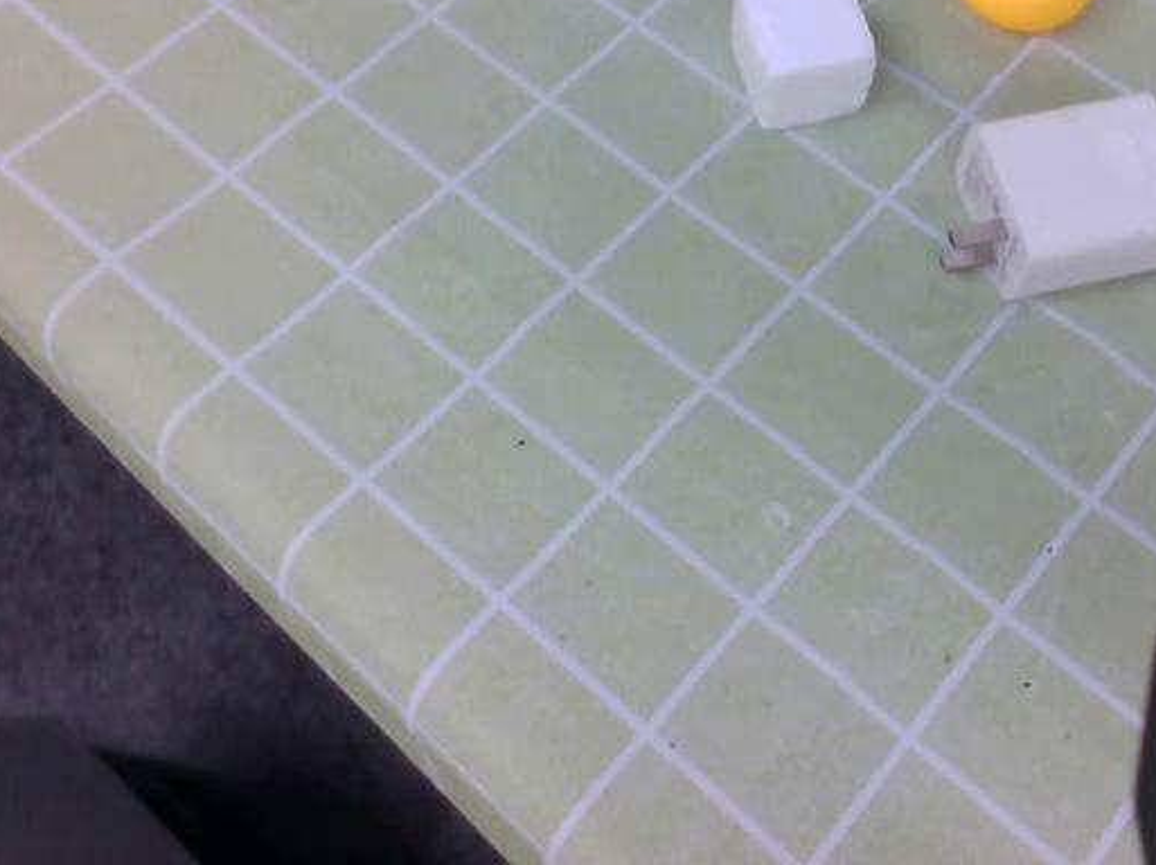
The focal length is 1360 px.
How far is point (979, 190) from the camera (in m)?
0.387
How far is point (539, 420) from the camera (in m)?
0.365
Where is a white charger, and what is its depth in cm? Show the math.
Location: (1080, 194)
Opposite edges: (1049, 110), (1083, 283)
Size in the image = sqrt((1083 - 1049)^2 + (283 - 110)^2) = 176 px
Actual size: about 4.9 cm
Distance from the camera = focal length * actual size / size in the image = 1360 * 4.9 / 176 = 37.9 cm
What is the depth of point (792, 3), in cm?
39.6
